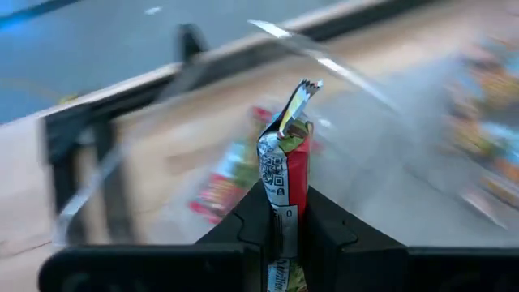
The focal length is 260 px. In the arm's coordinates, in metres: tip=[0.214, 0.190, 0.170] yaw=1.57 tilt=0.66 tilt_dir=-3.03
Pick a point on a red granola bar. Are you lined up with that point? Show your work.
Red granola bar: at (285, 175)
Going straight down, the gripper lands at: (285, 194)
Gap right in the image ≈ 0.000 m
Gap up in the image ≈ 0.000 m
Image right, in the arm's axes = (cos(yaw), sin(yaw)) = (cos(1.57), sin(1.57)) = (0.001, 1.000)
Image up, in the arm's axes = (-sin(yaw), cos(yaw)) = (-1.000, 0.001)
Move = gap right · image right + gap up · image up = 0.000 · (0.001, 1.000) + 0.000 · (-1.000, 0.001) = (0.000, 0.000) m
Goal = tip + move = (0.214, 0.190) + (0.000, 0.000) = (0.214, 0.190) m
Length of the move = √(0.000² + 0.000²) = 0.000 m
Lined up (within 0.02 m)? 0.000 < 0.02, so yes
